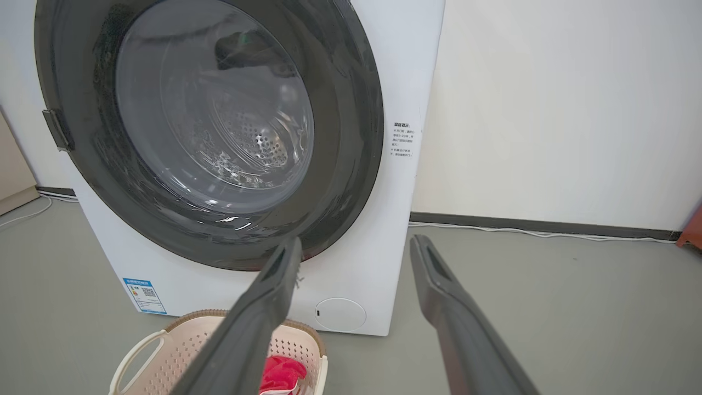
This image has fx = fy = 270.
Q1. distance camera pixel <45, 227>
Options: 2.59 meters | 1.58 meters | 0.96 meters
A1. 0.96 meters

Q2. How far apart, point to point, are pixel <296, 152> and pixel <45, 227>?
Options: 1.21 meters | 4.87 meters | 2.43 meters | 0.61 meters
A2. 1.21 meters

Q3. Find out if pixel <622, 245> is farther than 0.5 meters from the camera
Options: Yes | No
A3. Yes

